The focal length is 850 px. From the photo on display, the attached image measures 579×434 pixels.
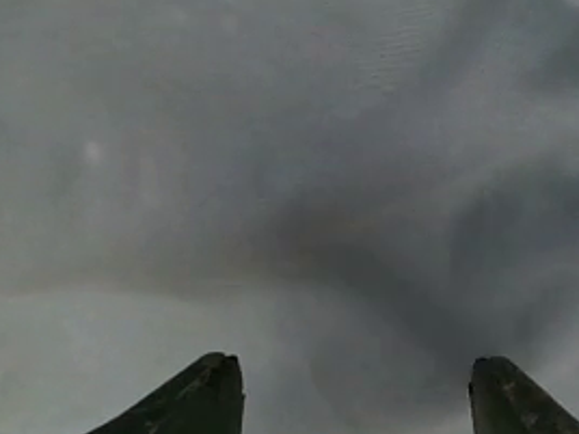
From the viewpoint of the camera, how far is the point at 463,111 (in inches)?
5.85

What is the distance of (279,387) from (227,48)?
0.224 ft

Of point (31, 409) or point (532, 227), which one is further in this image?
point (31, 409)

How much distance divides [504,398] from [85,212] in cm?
9.0

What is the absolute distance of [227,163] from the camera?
0.530 feet

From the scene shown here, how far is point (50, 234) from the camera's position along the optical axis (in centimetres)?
16.8

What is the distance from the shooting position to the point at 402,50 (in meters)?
0.145

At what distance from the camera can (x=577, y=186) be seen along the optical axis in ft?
0.502

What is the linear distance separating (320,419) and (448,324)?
0.108 feet

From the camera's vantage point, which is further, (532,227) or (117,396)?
(117,396)

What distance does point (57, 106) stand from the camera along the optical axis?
159 millimetres

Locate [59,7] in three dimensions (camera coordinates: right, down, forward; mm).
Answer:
(-38, -35, 150)

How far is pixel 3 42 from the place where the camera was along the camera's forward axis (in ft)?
0.504

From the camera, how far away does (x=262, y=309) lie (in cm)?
17.2

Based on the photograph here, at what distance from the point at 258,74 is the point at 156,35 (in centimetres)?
1.8

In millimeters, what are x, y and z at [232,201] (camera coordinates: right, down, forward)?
(-11, -3, 165)

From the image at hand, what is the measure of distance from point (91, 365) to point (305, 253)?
0.052 metres

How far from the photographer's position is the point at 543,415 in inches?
4.17

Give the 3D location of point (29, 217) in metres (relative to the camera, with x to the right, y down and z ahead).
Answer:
(-0.049, 0.000, 0.168)

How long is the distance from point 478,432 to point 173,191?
7.3 centimetres
